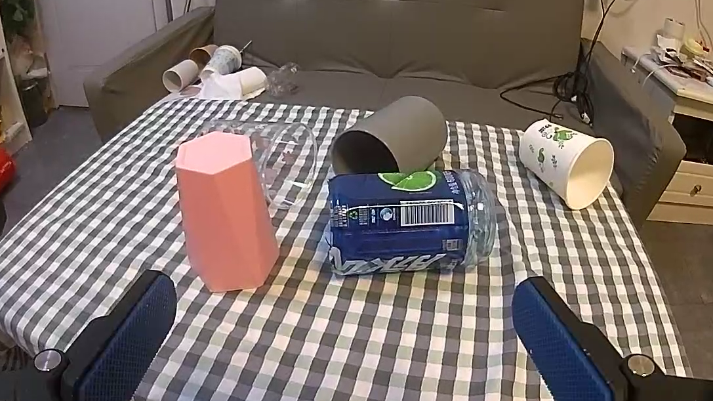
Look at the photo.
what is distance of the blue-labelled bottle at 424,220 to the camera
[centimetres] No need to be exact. 25 cm
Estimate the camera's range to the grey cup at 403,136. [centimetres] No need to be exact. 33 cm
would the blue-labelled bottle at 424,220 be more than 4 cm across Yes
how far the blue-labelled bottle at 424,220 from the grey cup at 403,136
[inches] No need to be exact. 4 in
